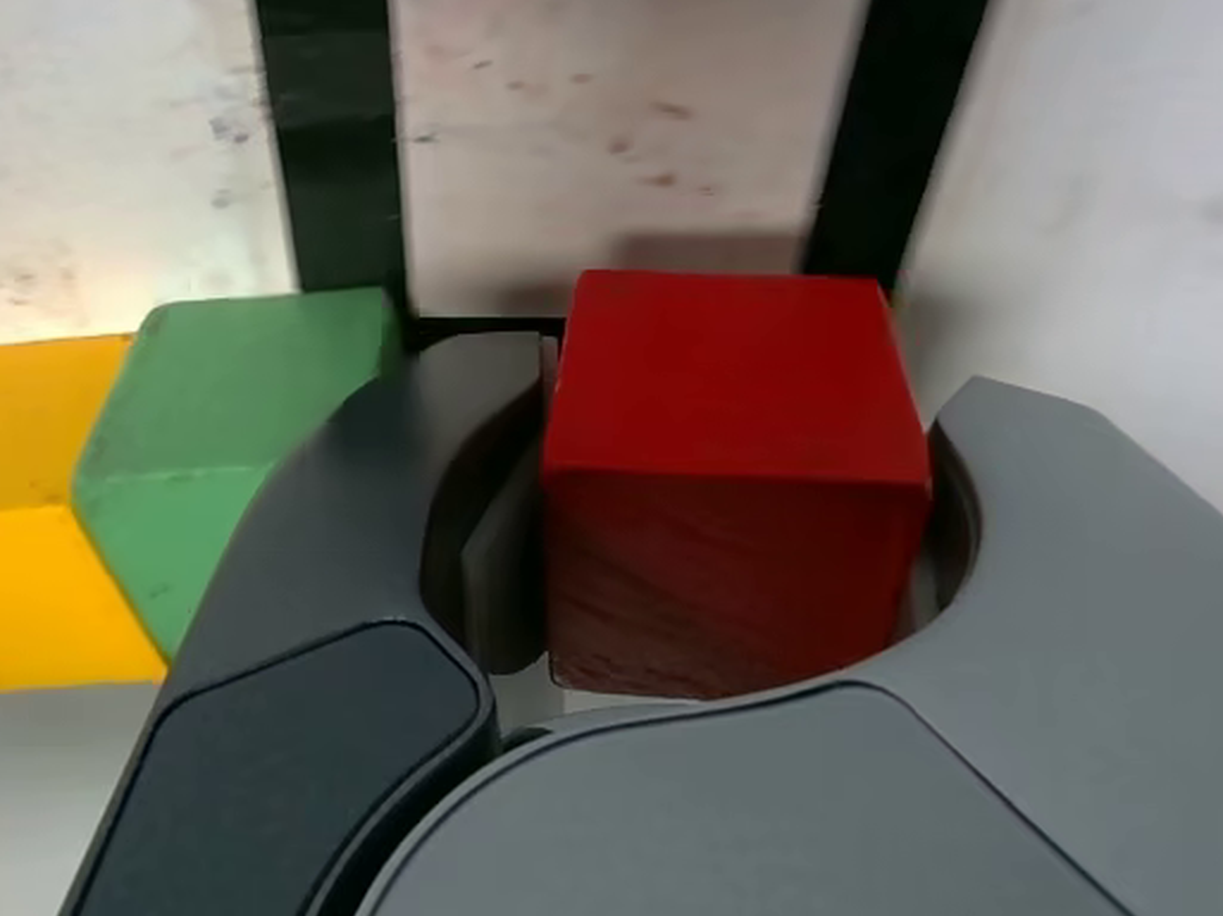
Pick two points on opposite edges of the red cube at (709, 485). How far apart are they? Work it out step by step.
Real size ≈ 3.8 cm
Edges: (541, 481), (930, 491)
Size in pixels = √((930 - 541)² + (491 - 481)²) = 389 px
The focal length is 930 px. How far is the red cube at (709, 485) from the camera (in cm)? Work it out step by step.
Distance = focal length · real size / size in pixels = 930 · 3.8 / 389 = 9.1 cm
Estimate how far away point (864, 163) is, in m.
0.135
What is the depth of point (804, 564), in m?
0.097
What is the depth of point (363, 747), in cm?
6.7
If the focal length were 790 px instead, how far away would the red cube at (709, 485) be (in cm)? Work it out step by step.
Distance = focal length · real size / size in pixels = 790 · 3.8 / 389 = 7.7 cm
